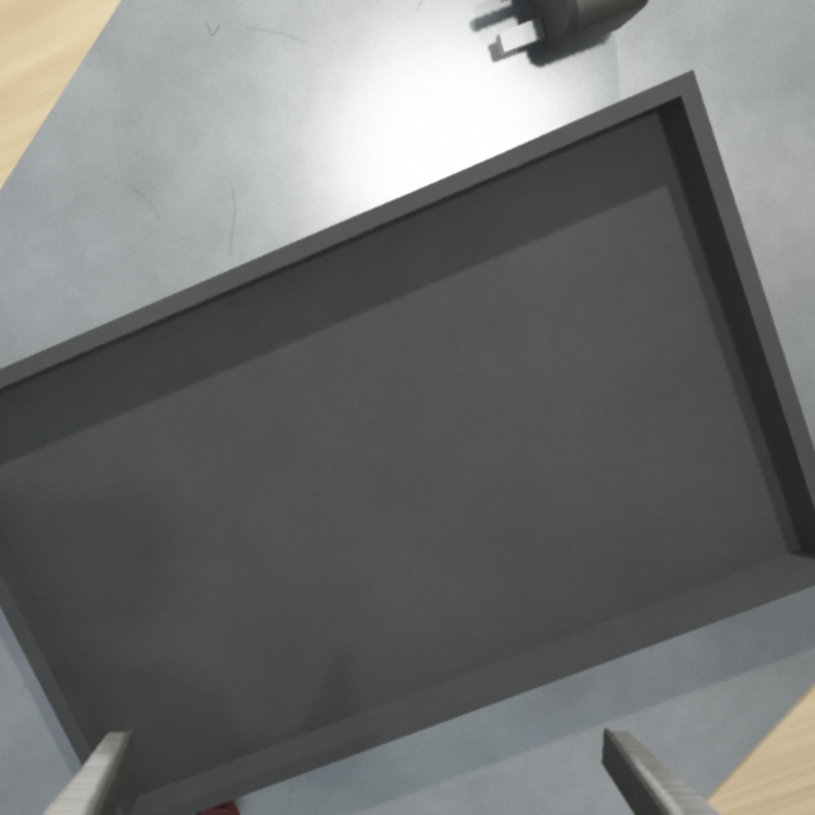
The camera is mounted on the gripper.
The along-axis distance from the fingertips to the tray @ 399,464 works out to 6 inches.
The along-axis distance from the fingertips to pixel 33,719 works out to 7 inches.
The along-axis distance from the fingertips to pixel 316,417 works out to 6 inches.
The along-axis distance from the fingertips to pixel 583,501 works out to 6 inches.
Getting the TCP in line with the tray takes 1 inch right and 0 inches up.
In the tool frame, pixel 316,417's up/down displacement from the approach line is 1 inch up.
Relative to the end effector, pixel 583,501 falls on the right.
